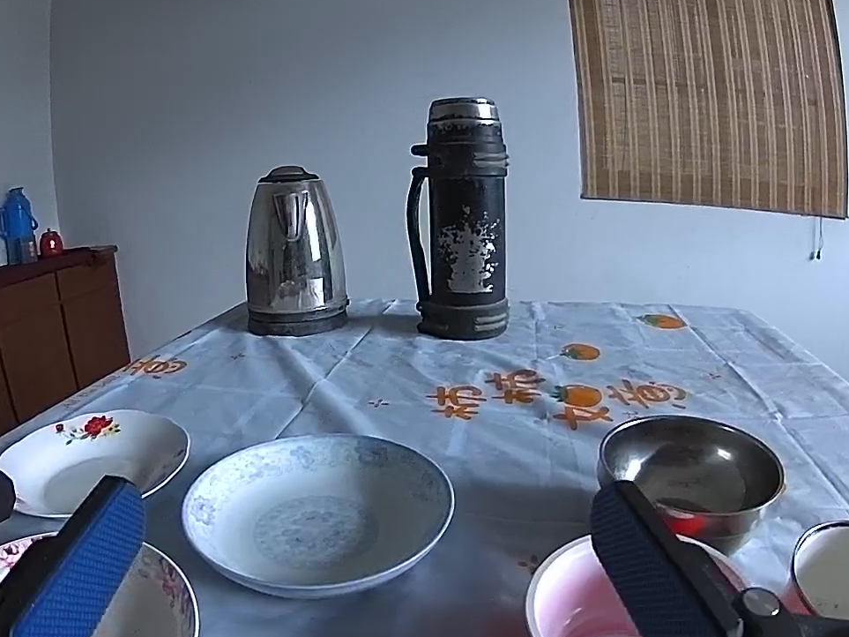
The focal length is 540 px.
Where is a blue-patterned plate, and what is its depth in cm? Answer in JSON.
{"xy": [308, 517], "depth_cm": 36.0}
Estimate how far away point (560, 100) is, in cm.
175.1
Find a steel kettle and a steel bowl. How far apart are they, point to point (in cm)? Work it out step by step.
Steel kettle: at (294, 238), depth ≈ 78.3 cm
Steel bowl: at (704, 473), depth ≈ 30.6 cm
Offset in the image plane ≈ 40.4 cm
Depth offset = 78.3 − 30.6 = 47.7 cm
Distance = √(offset in the image plane² + depth offset²) = √(40.4² + 47.7²) = 62.5 cm
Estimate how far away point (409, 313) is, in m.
0.886
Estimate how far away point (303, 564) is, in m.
0.311
